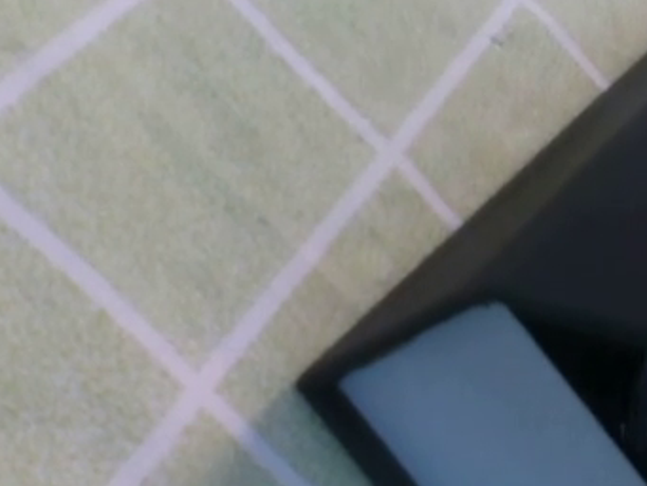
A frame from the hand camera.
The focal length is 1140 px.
**Question:** How far from the camera would you say pixel 131,19 is?
(1) 12.5 in
(2) 27.3 in
(3) 5.7 in
**Answer:** 3

**Question:** how far is pixel 484,475 from pixel 644,285 in real life
(1) 2.6 in
(2) 1.2 in
**Answer:** 2

**Question:** Of pixel 139,371 and pixel 374,289, which sits deeper in the scene?
(1) pixel 374,289
(2) pixel 139,371
**Answer:** 1

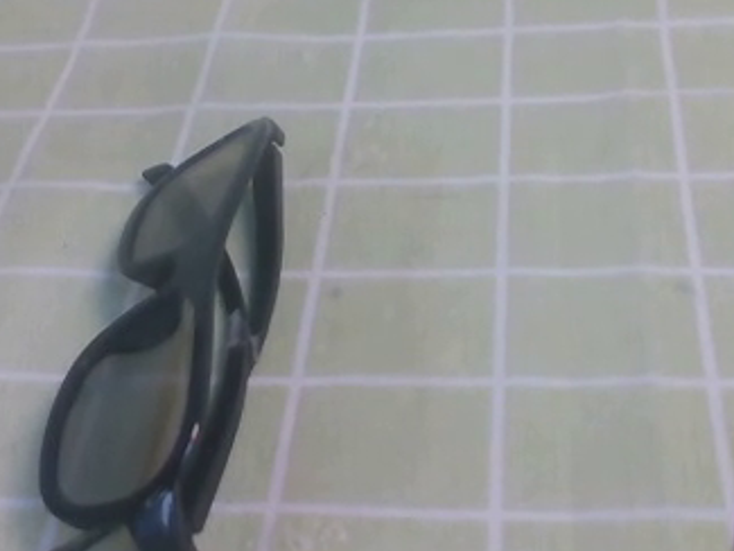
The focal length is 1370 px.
**Question:** How far from the camera would you say pixel 197,495 is?
(1) 5.6 in
(2) 2.6 in
(3) 11.9 in
(4) 25.4 in
**Answer:** 3

**Question:** how far is pixel 197,495 from pixel 278,328 in real life
(1) 2.9 in
(2) 1.4 in
(3) 6.3 in
**Answer:** 1

**Question:** Of pixel 211,177 and pixel 213,315, which sits deeper in the scene?
(1) pixel 213,315
(2) pixel 211,177
**Answer:** 2

